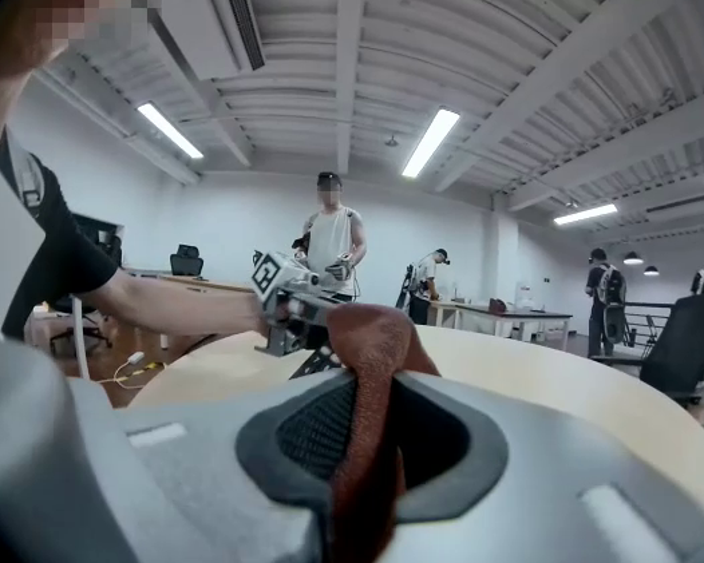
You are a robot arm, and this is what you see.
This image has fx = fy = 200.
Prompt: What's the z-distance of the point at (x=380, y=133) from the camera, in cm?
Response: 244 centimeters.

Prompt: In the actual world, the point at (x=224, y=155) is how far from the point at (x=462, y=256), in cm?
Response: 501 centimeters.

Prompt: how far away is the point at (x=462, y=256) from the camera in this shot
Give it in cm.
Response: 344 centimeters.

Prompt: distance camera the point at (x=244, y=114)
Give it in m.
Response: 2.24 meters.

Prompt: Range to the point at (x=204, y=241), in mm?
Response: 3408 millimeters.

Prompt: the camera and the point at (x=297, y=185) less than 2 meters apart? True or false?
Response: False.

